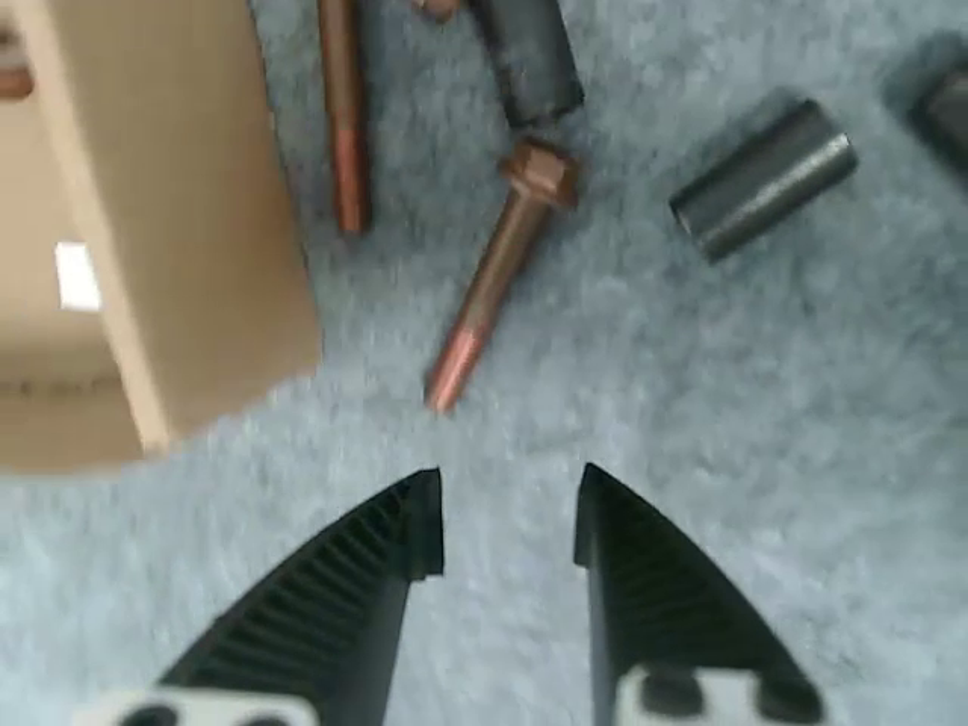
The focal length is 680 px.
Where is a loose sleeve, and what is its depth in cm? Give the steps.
Pixel: (766, 174)
Edges: (737, 146), (789, 213)
Span in the image = sqrt((789 - 737)**2 + (213 - 146)**2) = 85 px
Physical span ~ 1.8 cm
Distance from the camera = focal length * physical span / span in the image = 680 * 1.8 / 85 = 14.4 cm
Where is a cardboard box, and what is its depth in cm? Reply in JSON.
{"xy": [168, 227], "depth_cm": 14.5}
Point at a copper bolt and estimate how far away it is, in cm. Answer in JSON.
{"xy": [493, 279], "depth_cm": 16.8}
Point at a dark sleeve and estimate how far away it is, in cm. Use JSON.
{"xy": [530, 59], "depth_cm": 14.5}
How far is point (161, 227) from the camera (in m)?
0.143
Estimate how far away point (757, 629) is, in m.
0.084
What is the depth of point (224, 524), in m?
0.235
